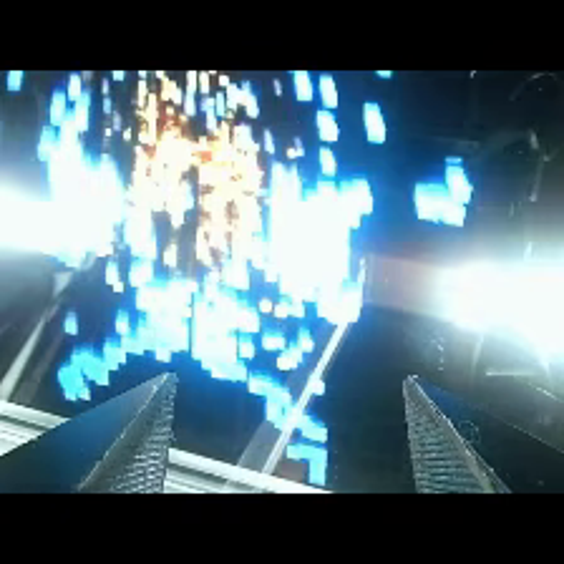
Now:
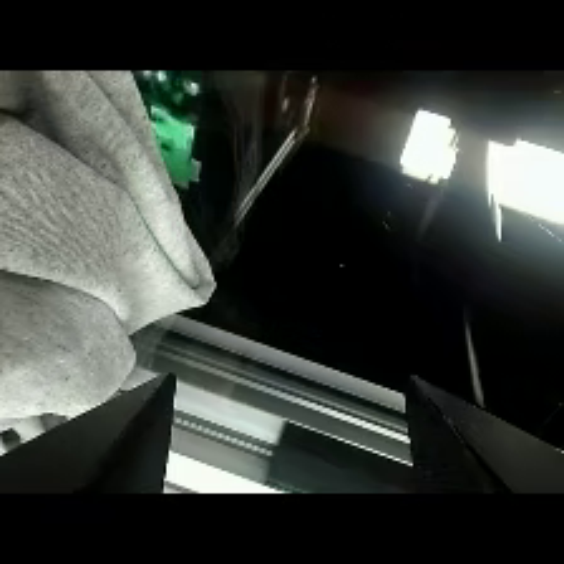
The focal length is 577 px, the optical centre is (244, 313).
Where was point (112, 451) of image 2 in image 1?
on the gripper
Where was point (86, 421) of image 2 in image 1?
on the gripper
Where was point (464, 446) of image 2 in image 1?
on the gripper
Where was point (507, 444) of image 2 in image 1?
on the gripper
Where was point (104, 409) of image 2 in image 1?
on the gripper
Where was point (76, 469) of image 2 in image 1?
on the gripper
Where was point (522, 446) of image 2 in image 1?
on the gripper
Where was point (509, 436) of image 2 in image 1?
on the gripper
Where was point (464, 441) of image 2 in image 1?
on the gripper
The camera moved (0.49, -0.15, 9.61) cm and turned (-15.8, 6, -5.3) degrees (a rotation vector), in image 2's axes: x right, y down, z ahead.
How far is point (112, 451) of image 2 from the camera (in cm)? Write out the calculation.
In image 1: it moves with the camera, so can't triangulate
Estimated depth ≈ 13.1 cm
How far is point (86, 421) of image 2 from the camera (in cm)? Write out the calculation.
In image 1: it moves with the camera, so can't triangulate
Estimated depth ≈ 13.4 cm
